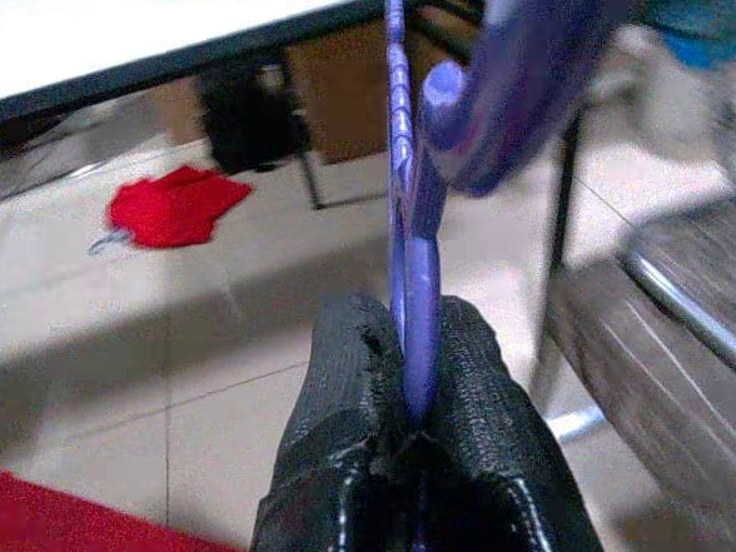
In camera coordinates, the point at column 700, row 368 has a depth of 18.9 in.
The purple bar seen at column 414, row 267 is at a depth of 2.8 in.
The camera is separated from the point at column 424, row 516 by 2.5 in.
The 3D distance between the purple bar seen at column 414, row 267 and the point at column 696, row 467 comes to 19.9 in.
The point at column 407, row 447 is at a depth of 2.5 in.
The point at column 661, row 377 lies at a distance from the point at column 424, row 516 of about 20.0 in.
